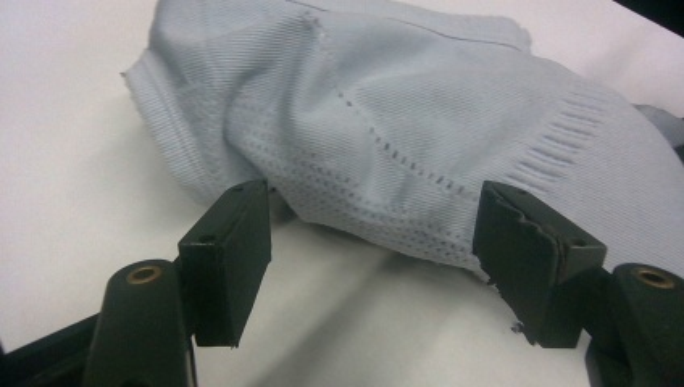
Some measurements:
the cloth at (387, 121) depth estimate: 4.7 in
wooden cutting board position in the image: wooden cutting board not found
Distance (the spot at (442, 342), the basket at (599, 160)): not visible
